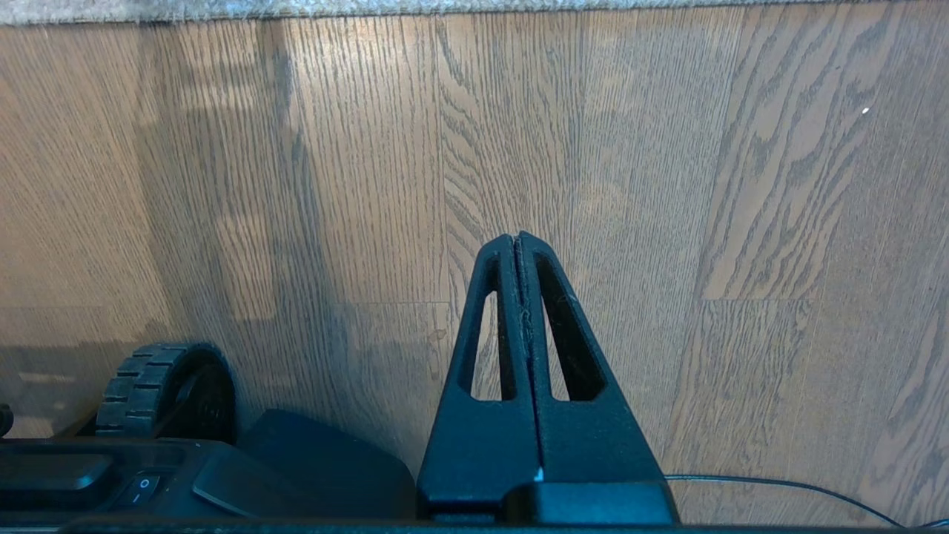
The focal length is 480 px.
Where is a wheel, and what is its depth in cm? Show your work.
Location: (169, 390)
Edges: (106, 388), (233, 393)
Apparent size = sqrt((233 - 106)**2 + (393 - 388)**2) = 127 px
True size ~ 12.3 cm
Depth = focal length * true size / apparent size = 480 * 12.3 / 127 = 46.5 cm
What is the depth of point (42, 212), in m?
0.470
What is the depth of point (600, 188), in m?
0.438
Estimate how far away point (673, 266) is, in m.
0.465
